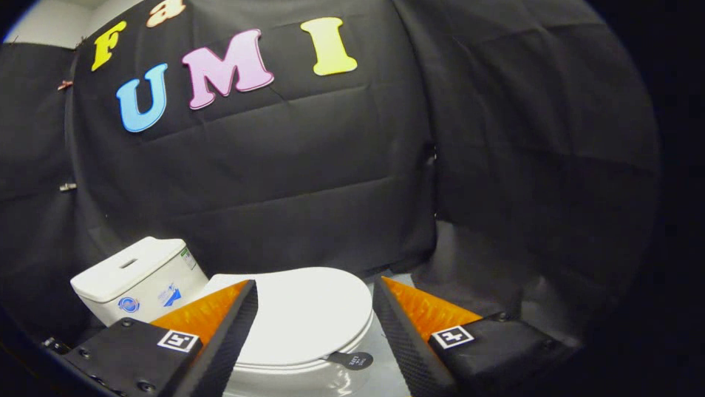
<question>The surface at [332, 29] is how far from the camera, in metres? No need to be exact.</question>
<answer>0.68</answer>
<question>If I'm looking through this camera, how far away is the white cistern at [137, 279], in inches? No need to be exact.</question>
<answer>13</answer>
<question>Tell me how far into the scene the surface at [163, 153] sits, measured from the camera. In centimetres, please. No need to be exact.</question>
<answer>72</answer>
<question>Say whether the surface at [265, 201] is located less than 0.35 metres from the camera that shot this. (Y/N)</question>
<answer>N</answer>
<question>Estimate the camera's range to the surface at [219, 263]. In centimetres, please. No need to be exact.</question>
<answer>88</answer>
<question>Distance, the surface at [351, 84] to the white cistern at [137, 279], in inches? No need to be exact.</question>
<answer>36</answer>
